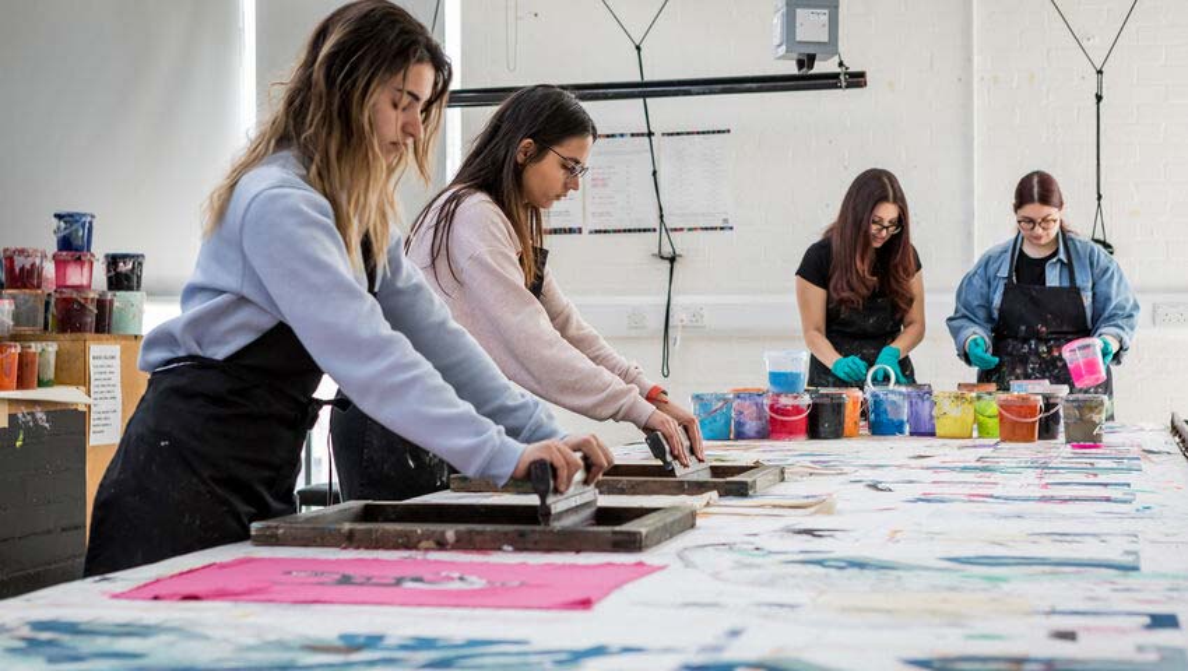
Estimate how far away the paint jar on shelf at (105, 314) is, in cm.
446.9
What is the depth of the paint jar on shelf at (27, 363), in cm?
408.2
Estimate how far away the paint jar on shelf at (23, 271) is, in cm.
435.9
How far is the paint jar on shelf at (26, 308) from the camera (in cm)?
432.0
